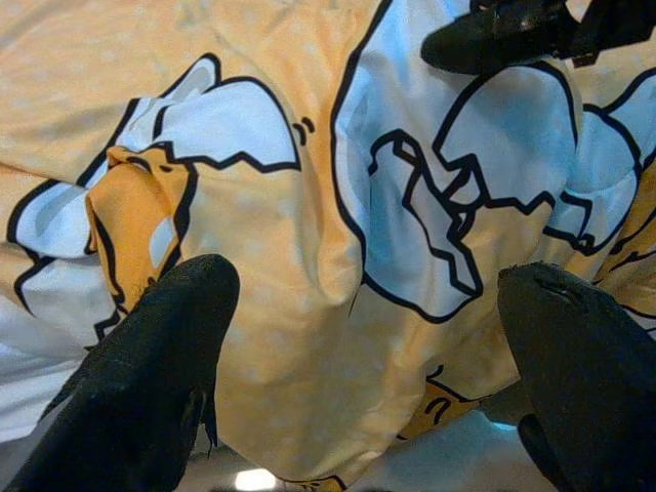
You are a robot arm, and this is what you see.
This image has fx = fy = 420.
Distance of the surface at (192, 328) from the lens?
The surface at (192, 328) sits about 7.4 centimeters away.
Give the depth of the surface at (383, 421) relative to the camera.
Estimated at 35.4 centimeters.
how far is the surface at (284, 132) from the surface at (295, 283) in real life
Around 10.1 centimeters.
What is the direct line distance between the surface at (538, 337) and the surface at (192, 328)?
Roughly 6.7 centimeters.
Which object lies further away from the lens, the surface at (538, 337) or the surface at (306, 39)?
I think the surface at (306, 39).
